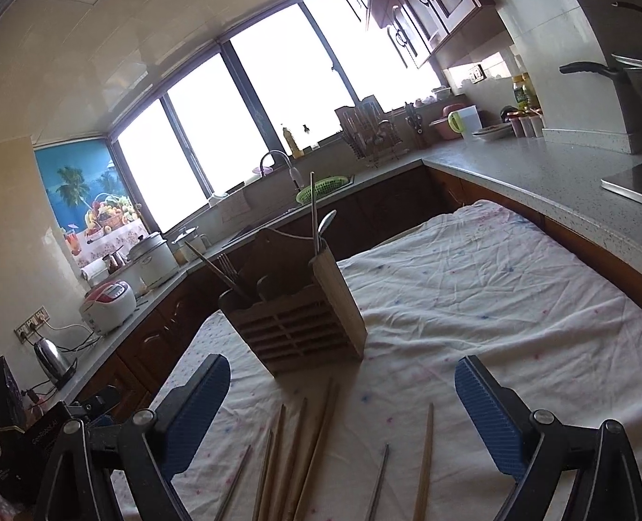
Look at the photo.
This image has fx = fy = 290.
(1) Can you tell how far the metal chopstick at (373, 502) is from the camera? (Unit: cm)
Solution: Around 15.7 cm.
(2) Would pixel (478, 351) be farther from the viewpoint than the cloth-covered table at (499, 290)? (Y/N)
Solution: N.
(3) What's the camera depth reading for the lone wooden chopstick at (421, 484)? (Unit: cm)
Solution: Approximately 15.4 cm.
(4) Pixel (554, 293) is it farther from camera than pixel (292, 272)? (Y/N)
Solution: N.
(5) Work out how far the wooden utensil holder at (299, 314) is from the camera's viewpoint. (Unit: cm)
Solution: It's 31.0 cm away.
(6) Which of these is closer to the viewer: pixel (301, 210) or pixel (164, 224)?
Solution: Going with pixel (301, 210).
